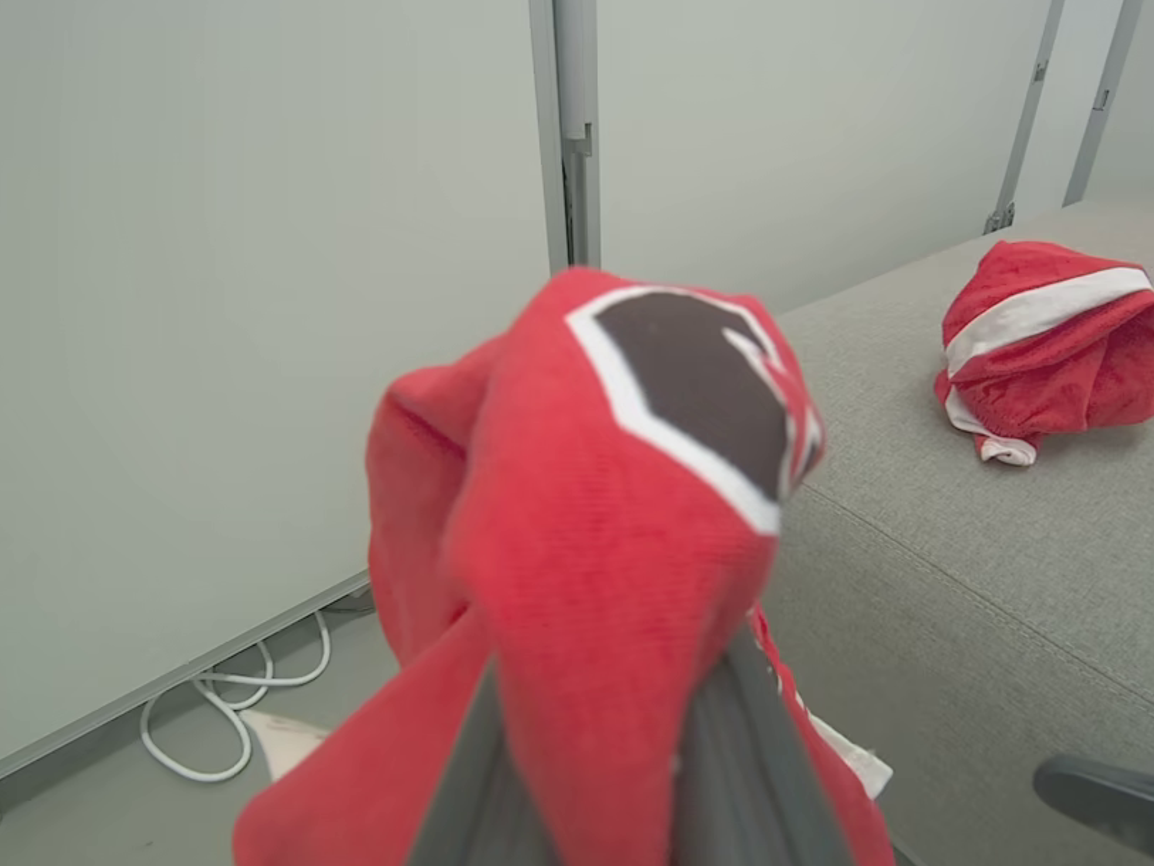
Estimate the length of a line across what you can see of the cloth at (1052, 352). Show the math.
True size ≈ 13.3 cm
Opposite edges: (1011, 243), (1081, 430)
Size in the image = √((1081 − 1011)² + (430 − 243)²) = 200 px
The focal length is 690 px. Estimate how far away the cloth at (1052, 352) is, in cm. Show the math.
Distance = focal length × true size / size in the image = 690 × 13.3 / 200 = 45.9 cm
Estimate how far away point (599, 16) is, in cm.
68.8
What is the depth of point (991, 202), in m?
1.44
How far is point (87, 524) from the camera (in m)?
0.57
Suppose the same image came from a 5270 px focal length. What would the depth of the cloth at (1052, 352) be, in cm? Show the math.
Distance = focal length × true size / size in the image = 5270 × 13.3 / 200 = 350.5 cm
